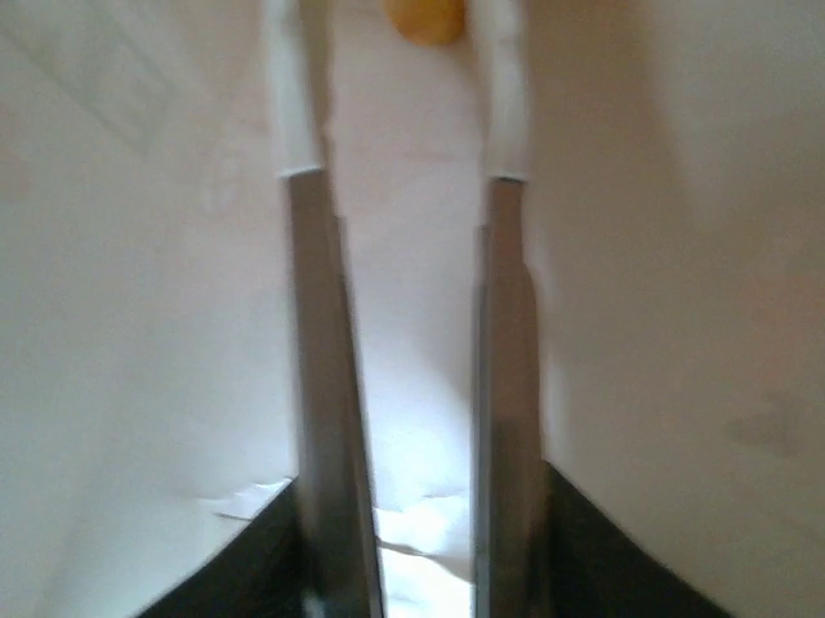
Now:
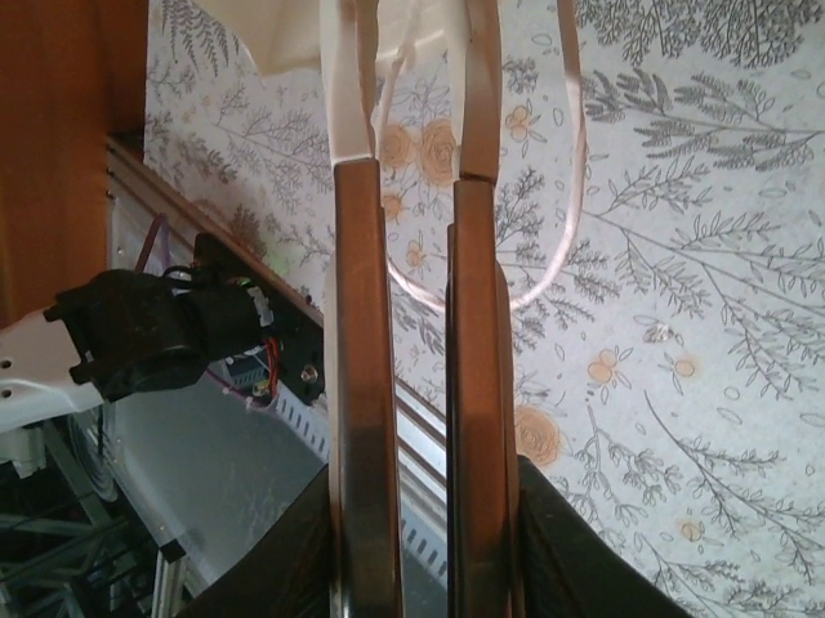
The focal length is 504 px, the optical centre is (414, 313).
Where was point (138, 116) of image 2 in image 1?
out of view
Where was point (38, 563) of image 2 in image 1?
out of view
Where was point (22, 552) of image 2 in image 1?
out of view
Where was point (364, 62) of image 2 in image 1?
moved
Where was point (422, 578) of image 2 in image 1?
out of view
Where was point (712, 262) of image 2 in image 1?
out of view
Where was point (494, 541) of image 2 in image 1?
on the gripper
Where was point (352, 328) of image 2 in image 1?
moved
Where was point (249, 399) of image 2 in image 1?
out of view
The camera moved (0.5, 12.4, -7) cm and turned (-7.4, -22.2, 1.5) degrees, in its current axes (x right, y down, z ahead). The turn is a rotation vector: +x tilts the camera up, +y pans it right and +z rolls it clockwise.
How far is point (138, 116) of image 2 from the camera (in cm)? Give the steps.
Match in image 1: out of view, so can't triangulate
Depth ≈ 60.1 cm
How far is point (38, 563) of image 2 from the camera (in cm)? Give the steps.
Match in image 1: out of view, so can't triangulate
Depth ≈ 305.0 cm
